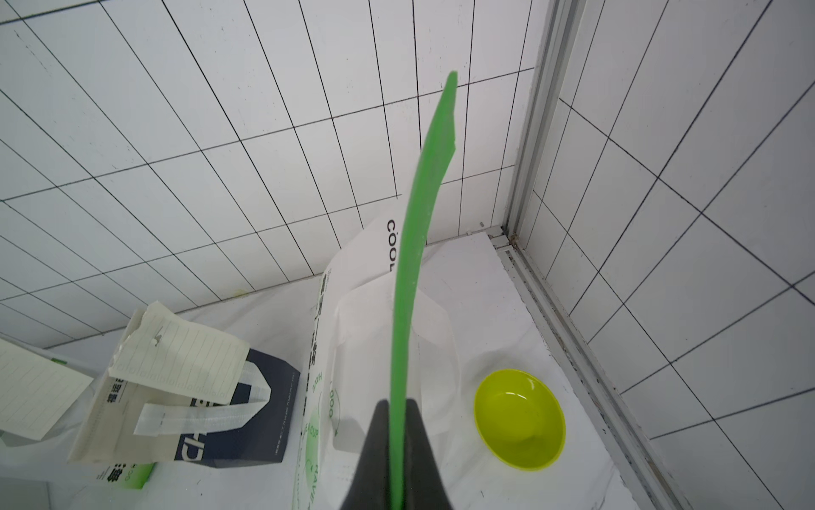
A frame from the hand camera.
Would a ruler show the yellow-green bowl as wider than 3 in?

Yes

Find the depth of the yellow-green bowl. Use inches. Roughly is fine. Just the number.

16

